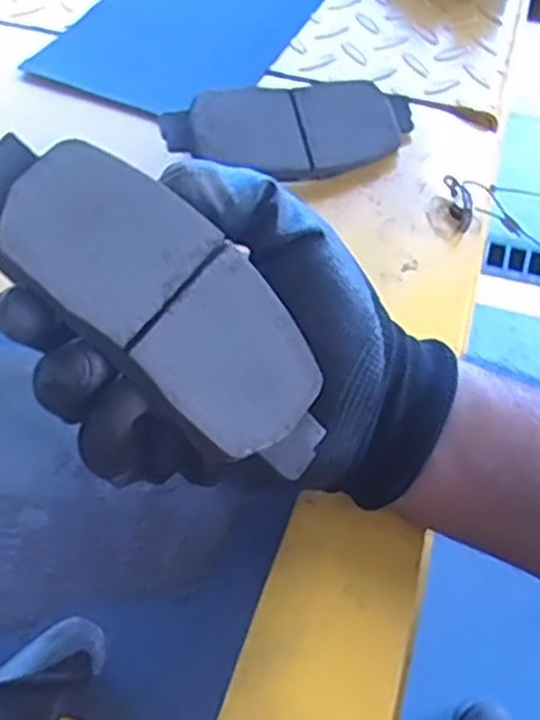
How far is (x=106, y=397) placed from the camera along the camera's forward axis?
25.7 centimetres

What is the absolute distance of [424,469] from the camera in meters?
0.300

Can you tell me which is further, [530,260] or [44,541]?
[530,260]

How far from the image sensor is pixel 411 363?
29.6 cm

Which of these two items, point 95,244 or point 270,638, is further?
point 270,638

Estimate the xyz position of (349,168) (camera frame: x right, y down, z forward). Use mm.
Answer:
(44, -106, 419)

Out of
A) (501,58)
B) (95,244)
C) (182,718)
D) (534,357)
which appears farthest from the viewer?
(534,357)

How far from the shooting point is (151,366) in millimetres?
252

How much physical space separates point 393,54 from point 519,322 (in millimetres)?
1486

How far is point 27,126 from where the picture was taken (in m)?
0.453

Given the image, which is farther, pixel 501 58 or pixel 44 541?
pixel 501 58

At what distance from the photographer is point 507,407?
11.84 inches

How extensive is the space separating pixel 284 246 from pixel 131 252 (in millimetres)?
55

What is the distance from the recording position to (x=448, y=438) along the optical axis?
0.297m

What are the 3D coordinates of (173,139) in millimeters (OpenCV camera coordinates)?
(-52, -120, 415)

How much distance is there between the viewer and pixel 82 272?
9.64 inches

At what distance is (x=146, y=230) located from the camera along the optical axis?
0.255 m

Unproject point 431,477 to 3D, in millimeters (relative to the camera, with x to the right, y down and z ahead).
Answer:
(62, 45, 300)

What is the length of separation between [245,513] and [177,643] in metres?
0.054

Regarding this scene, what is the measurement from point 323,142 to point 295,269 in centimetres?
17.2

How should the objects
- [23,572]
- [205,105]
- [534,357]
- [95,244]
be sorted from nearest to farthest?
[95,244]
[23,572]
[205,105]
[534,357]

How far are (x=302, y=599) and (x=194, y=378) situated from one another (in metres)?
0.100

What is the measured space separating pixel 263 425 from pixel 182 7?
0.396 metres
